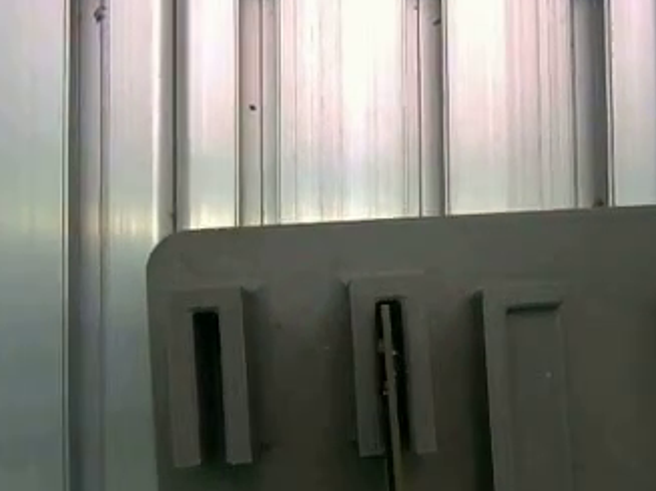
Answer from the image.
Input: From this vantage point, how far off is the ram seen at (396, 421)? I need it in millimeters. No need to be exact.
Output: around 160 mm
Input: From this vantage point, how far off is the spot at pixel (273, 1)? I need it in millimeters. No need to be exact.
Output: around 203 mm
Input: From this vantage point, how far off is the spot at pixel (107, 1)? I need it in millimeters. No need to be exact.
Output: around 198 mm
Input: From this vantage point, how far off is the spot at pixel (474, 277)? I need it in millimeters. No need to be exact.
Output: around 179 mm
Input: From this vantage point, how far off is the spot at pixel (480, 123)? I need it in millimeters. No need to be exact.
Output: around 192 mm
